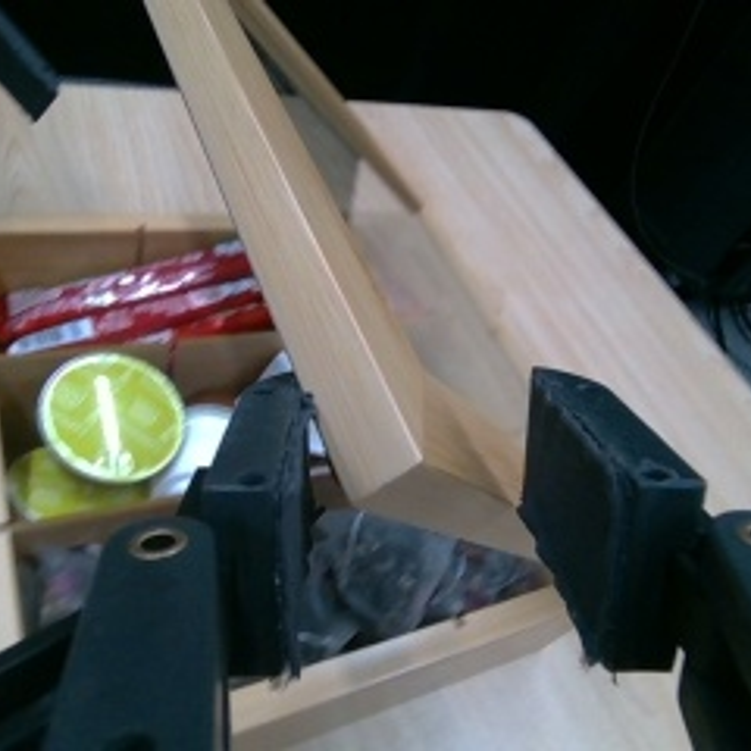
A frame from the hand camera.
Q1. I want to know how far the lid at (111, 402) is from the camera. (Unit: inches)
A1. 10.0

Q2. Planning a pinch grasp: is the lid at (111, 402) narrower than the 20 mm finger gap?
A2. No

